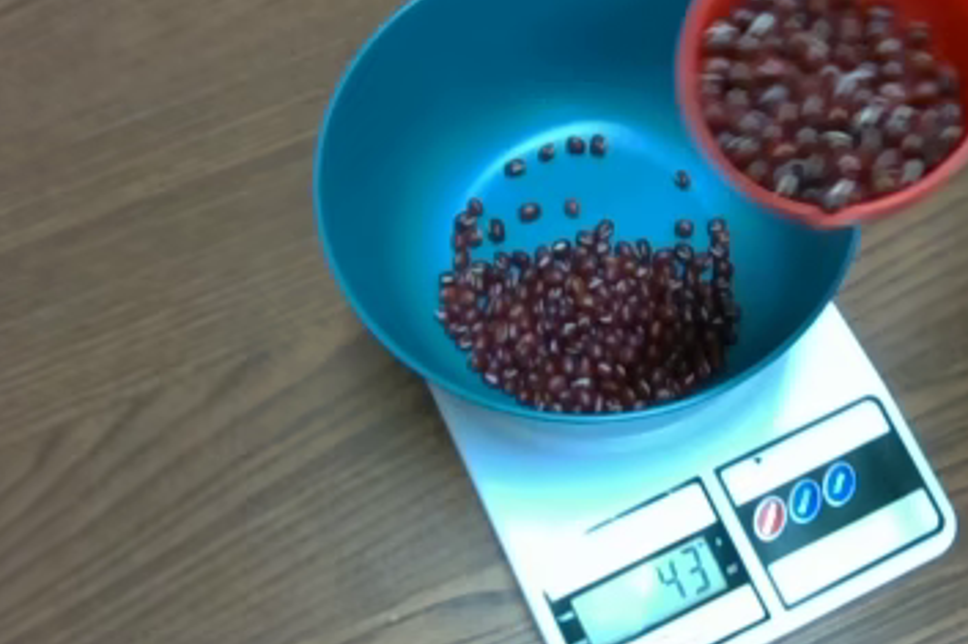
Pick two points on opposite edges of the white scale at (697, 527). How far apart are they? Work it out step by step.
True size ≈ 15.1 cm
Opposite edges: (510, 561), (883, 389)
Size in the image = √((883 - 510)² + (561 - 389)²) = 411 px
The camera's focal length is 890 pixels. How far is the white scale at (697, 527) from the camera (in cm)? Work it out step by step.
Depth = focal length × true size / size in the image = 890 × 15.1 / 411 = 32.7 cm
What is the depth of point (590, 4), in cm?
31.1
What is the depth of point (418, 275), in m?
0.319
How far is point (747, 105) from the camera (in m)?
0.177
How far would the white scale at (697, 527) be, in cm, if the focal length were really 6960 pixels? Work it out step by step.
Depth = focal length × true size / size in the image = 6960 × 15.1 / 411 = 255.7 cm
